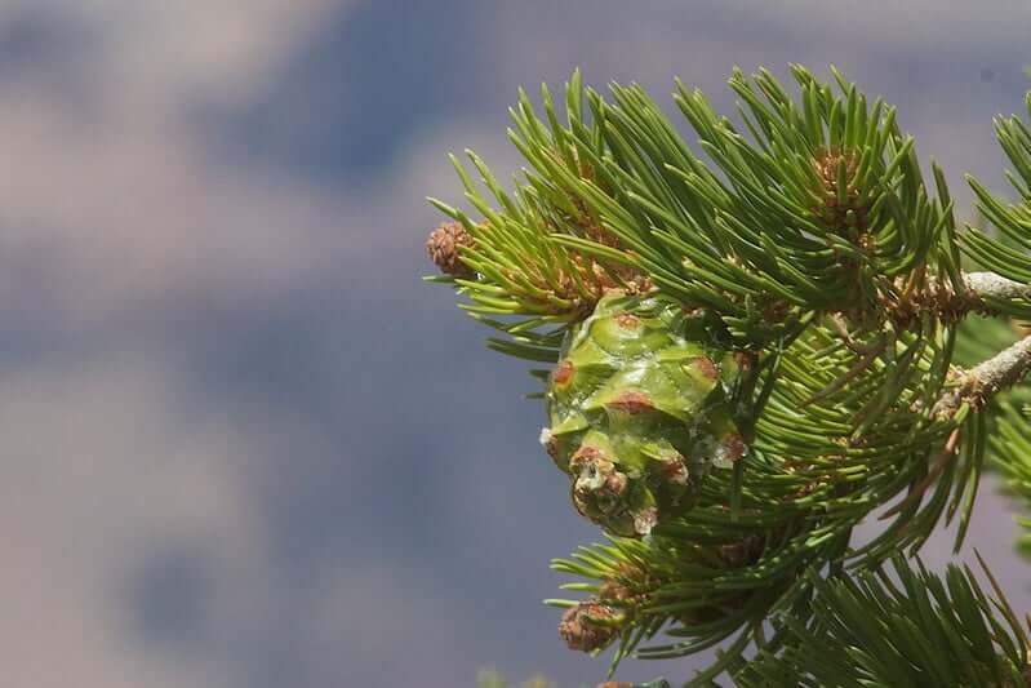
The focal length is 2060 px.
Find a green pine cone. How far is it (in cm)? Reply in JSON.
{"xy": [641, 413], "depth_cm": 32.6}
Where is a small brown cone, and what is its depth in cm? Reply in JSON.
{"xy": [589, 626], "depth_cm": 38.4}
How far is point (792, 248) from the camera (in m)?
0.332
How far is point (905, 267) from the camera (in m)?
0.332
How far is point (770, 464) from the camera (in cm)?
37.9
